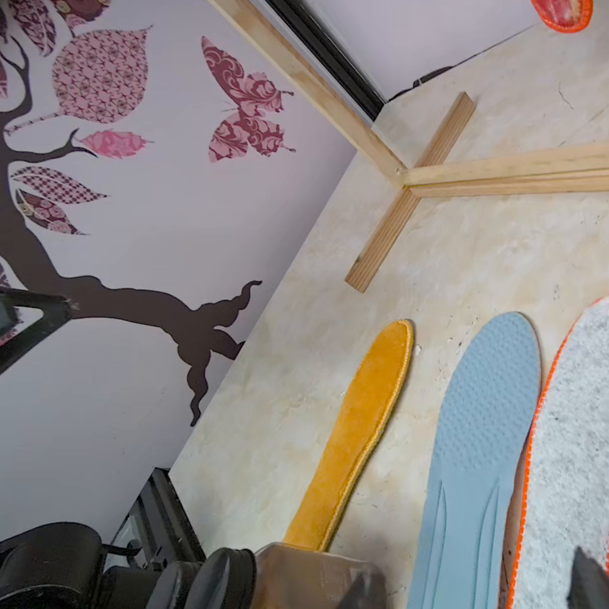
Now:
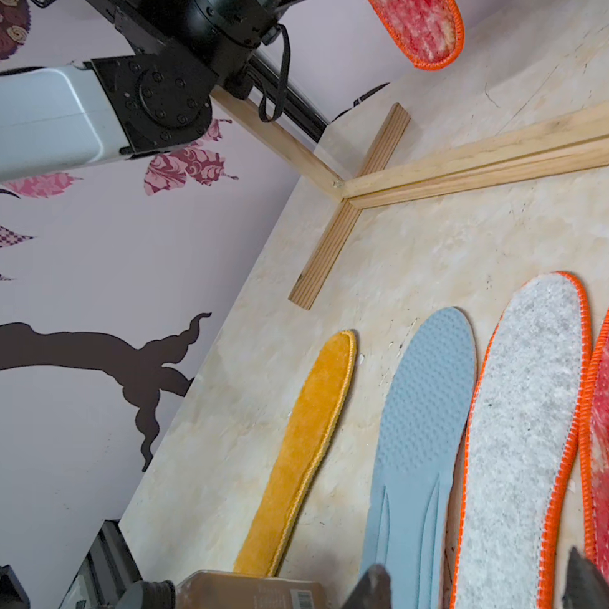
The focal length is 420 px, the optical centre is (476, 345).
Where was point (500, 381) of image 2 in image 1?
[567, 396]
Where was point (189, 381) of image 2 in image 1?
[238, 345]
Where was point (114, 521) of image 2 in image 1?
[164, 470]
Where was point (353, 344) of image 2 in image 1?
[410, 334]
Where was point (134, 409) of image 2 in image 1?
[187, 367]
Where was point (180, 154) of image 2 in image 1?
[243, 124]
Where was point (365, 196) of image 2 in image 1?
[428, 185]
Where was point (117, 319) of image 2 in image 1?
[175, 279]
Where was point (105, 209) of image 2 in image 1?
[172, 173]
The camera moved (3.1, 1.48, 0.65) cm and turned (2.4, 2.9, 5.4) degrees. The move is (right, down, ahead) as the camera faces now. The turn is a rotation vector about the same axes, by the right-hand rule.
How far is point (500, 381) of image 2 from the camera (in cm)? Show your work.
Match in image 1: (567, 396)
Lens distortion: small
With the camera's turn undone = (567, 396) rotated by (-2.4, -2.9, -5.4) degrees = (551, 406)
Disparity in x = 551 - 500 = 51 px
Pixels from centre = 551 - 476 = 75 px
Depth = (focal length × move right - pixels from centre × move ahead) / disparity = (420 × 3.1 - 75 × 0.65) / 51 = (1302 - 48.75) / 51 = 1253.25 / 51 = 24.6 cm
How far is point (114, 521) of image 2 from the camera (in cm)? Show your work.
Match in image 1: (164, 470)
Lens distortion: small, but non-square pixels can throw off triangulation
Depth ≈ 63.3 cm
